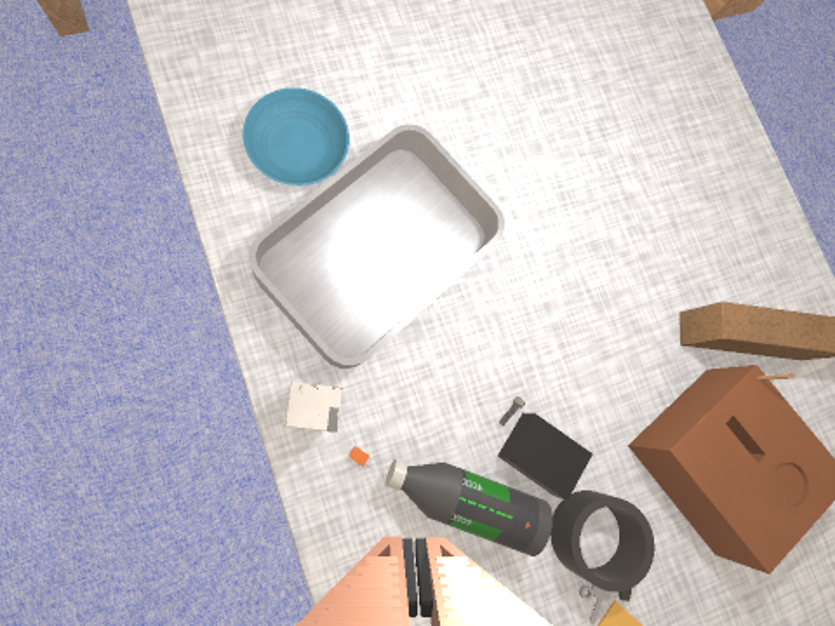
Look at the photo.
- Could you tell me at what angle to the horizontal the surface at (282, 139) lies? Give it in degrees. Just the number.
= 0
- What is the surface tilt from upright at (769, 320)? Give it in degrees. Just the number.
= 90
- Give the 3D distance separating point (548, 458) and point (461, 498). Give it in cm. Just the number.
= 11.9
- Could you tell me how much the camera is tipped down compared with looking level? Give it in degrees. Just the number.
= 73
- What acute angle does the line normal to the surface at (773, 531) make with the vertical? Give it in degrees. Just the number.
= 0
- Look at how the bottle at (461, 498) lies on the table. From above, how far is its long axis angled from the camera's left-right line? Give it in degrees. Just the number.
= 19
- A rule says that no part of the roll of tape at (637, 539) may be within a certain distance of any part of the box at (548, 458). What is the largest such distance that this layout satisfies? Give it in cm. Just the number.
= 1.1
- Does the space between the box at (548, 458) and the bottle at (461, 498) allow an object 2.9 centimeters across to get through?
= No
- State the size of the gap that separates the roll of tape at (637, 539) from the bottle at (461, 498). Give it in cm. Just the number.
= 2.9
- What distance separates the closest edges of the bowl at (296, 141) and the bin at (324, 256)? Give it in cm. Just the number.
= 0.9
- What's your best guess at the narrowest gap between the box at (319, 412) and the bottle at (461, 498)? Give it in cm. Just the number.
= 7.8
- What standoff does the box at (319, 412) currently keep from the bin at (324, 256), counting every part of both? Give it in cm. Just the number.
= 2.8
